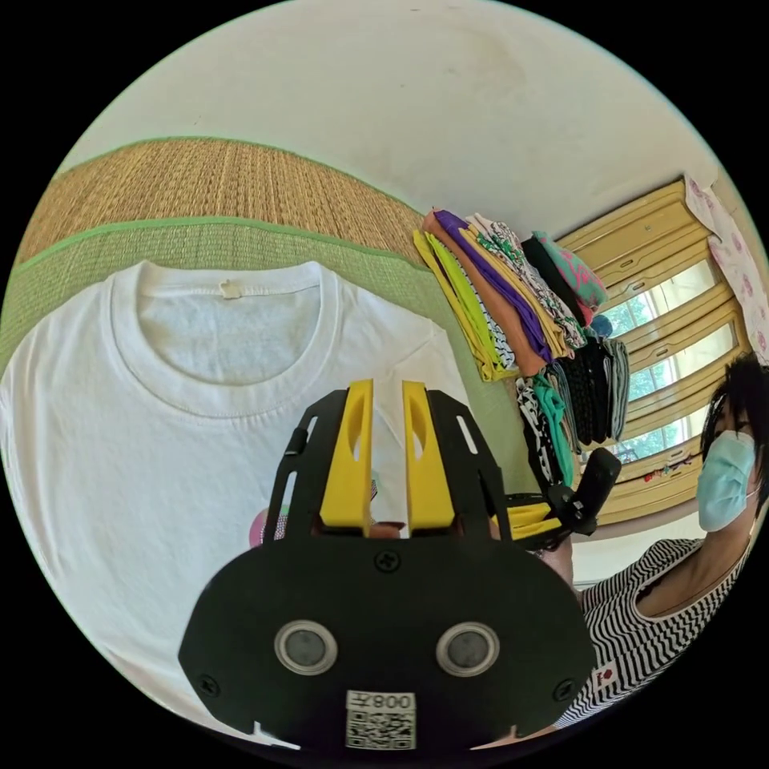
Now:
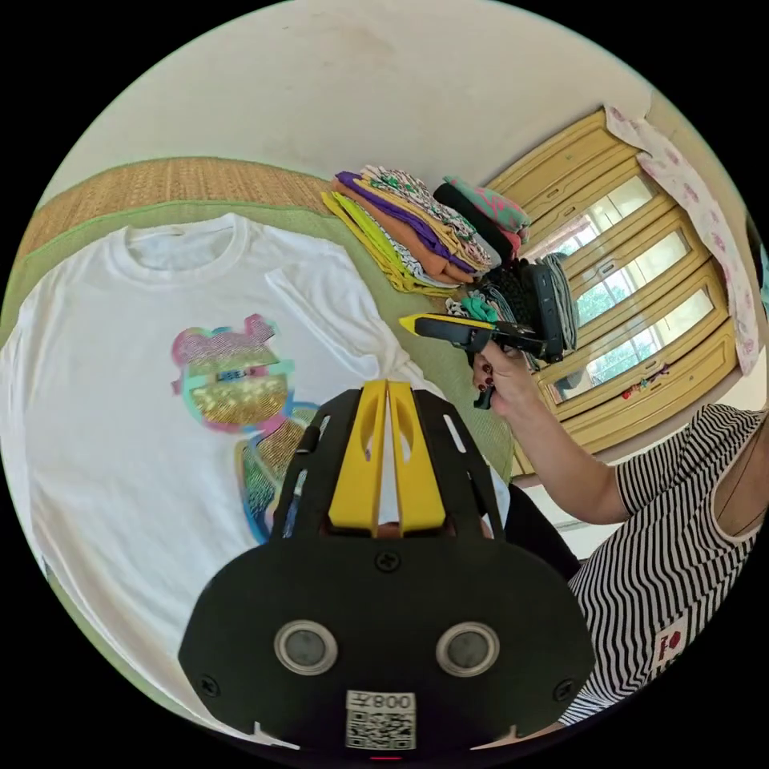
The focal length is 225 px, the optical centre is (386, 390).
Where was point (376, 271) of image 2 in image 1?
[468, 356]
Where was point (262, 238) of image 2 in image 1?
[356, 312]
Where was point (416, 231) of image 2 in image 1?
[522, 320]
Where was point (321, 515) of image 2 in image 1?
on the gripper
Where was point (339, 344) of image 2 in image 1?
hidden
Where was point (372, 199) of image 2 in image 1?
[477, 262]
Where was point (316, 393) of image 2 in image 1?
hidden
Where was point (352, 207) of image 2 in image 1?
[448, 260]
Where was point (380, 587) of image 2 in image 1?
on the gripper
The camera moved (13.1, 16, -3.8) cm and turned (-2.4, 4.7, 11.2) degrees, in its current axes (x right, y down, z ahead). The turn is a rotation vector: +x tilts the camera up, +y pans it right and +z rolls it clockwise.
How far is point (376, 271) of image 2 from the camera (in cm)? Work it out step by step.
In image 1: (468, 356)
Lens distortion: too large to triangulate
Estimated depth: about 46.7 cm
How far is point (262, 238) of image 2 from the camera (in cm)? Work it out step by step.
In image 1: (356, 312)
Lens distortion: too large to triangulate
Estimated depth: about 28.9 cm
